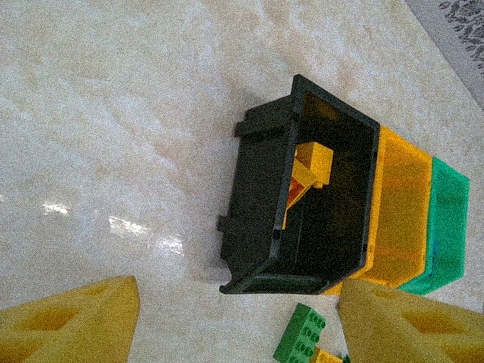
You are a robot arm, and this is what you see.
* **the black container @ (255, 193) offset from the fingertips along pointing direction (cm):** 15
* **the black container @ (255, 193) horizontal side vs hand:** right
